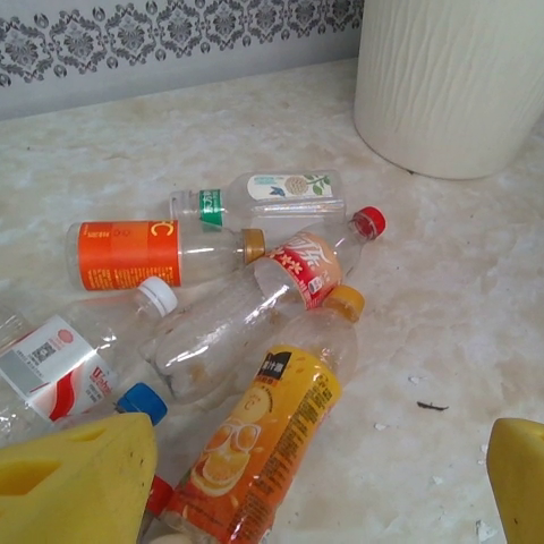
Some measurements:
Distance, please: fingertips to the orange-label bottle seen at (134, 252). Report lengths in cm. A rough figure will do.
30

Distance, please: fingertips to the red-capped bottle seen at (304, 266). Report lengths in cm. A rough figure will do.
26

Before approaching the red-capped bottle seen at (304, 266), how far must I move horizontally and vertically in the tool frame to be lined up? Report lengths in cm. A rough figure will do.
left by 1, then down by 8

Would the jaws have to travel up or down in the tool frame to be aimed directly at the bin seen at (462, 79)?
up

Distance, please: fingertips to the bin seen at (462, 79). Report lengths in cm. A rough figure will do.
42

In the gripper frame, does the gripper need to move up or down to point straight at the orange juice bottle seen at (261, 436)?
down

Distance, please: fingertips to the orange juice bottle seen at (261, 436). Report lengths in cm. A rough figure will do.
19

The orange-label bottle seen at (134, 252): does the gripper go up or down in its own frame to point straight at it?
down

